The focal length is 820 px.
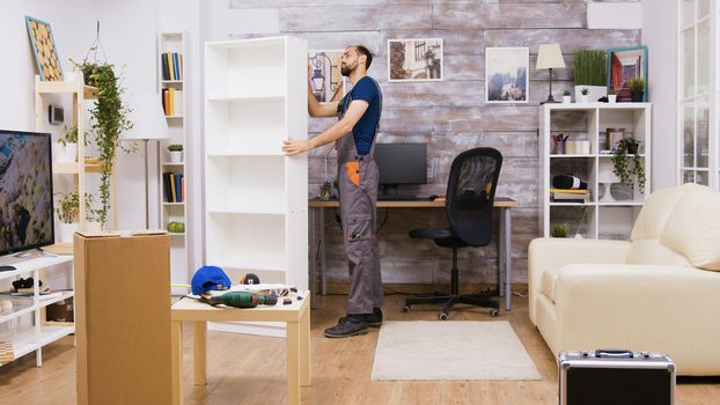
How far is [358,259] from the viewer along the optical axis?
197 inches

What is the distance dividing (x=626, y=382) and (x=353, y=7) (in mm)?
4411

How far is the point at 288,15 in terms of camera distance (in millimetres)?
6543

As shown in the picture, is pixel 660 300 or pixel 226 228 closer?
pixel 660 300

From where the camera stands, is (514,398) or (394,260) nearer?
(514,398)

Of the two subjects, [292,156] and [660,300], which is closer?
[660,300]

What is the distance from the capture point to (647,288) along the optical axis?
12.0 ft

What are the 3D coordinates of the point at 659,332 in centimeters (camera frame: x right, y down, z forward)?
(134, 58, 369)

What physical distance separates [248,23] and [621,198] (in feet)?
10.5

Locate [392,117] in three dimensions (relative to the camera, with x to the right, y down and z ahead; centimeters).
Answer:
(26, -67, 648)

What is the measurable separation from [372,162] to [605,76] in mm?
2230

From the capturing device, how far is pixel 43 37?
5.10 meters

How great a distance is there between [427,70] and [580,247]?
2.26 m

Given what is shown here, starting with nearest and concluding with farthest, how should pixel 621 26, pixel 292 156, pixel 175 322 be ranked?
pixel 175 322
pixel 292 156
pixel 621 26

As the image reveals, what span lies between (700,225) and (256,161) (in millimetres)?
2734

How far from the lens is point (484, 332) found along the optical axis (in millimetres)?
4988

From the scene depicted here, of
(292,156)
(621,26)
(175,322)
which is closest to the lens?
(175,322)

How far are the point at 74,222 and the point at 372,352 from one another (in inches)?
80.5

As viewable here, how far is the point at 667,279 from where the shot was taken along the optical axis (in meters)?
3.67

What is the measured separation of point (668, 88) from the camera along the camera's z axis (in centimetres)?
568

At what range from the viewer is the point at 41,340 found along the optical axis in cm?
430

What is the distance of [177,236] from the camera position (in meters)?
6.42

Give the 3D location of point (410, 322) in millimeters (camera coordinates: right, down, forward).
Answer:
(327, 777, 5352)
